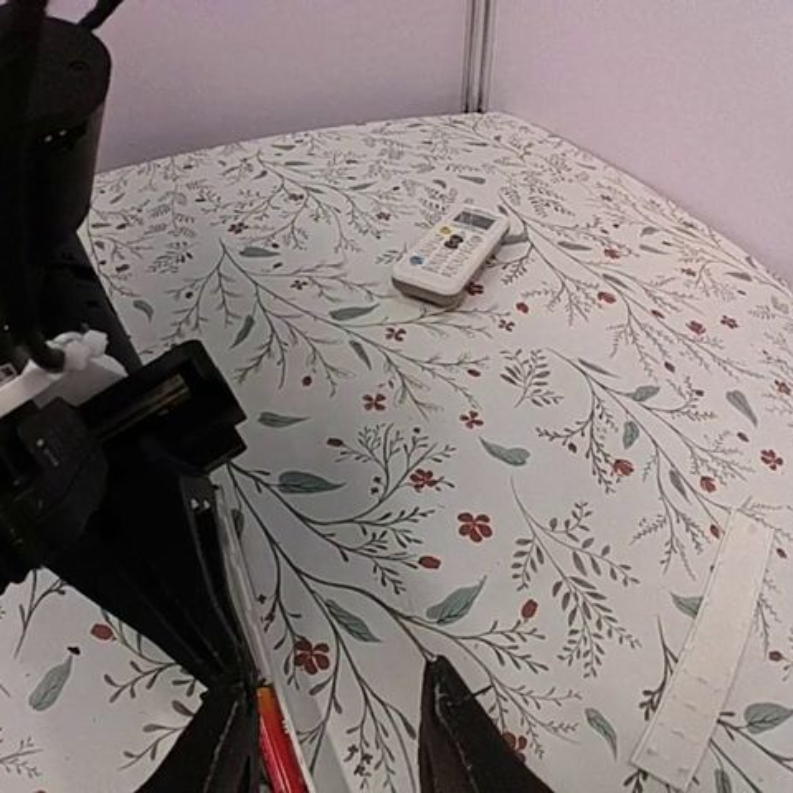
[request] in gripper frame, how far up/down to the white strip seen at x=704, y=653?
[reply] It's 0.099 meters down in the gripper's frame.
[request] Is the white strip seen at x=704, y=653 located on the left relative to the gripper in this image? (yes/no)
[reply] no
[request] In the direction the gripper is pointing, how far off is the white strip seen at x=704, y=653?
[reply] About 0.062 meters along the axis.
